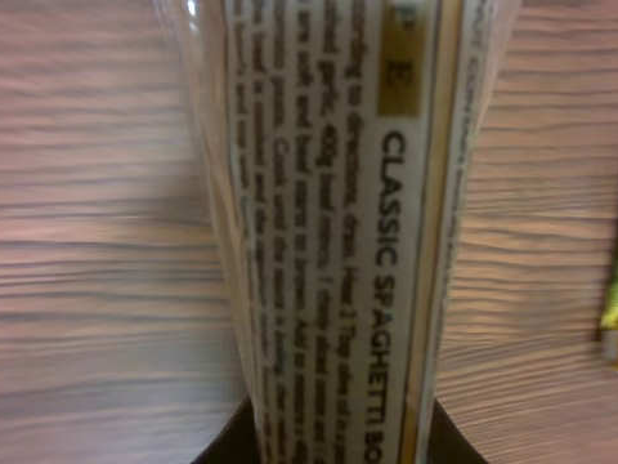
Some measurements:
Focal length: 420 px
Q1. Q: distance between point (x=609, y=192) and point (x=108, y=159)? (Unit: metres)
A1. 0.268 metres

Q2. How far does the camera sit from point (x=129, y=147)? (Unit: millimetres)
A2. 187 millimetres

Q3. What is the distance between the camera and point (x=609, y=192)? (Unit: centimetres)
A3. 23.3 centimetres

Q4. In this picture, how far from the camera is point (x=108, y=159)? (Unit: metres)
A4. 0.186 metres

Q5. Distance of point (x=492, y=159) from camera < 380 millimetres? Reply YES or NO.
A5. YES

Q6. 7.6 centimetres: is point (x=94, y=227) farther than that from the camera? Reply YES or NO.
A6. YES

